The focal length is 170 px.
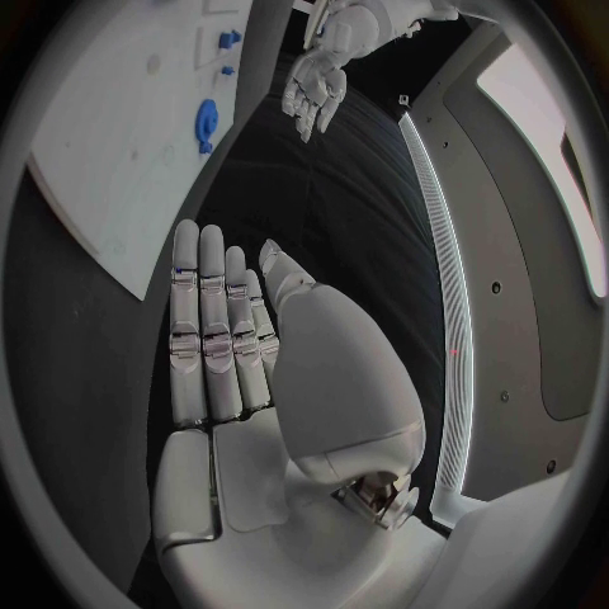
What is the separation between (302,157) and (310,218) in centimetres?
39.8

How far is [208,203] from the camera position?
0.654 m

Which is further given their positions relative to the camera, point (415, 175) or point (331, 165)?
point (415, 175)

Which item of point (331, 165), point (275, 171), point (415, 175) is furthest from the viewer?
point (415, 175)

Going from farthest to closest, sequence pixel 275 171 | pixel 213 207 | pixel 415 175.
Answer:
pixel 415 175
pixel 275 171
pixel 213 207

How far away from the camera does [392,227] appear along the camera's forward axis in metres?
1.085

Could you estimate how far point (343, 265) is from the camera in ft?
2.741

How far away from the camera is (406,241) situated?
1118 mm

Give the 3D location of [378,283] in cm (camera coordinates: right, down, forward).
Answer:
(44.3, -9.0, 90.1)

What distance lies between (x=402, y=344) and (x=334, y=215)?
708 millimetres

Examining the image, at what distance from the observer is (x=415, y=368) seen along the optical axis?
2.873 feet

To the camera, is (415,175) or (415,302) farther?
(415,175)

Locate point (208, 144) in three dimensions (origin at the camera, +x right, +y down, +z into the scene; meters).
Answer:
(-0.173, -0.244, 0.246)

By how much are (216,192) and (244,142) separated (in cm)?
36.4

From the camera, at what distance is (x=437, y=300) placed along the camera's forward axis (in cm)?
111.8

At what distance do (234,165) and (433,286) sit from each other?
1545 millimetres

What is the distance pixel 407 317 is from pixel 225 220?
3.558 ft

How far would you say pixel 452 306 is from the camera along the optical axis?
3.410 ft

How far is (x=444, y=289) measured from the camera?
1107mm

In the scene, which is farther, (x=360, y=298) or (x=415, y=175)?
(x=415, y=175)

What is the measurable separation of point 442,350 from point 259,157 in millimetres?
1618

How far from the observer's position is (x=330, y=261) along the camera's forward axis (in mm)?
813

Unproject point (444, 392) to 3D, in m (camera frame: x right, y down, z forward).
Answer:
(1.054, 0.519, 0.916)
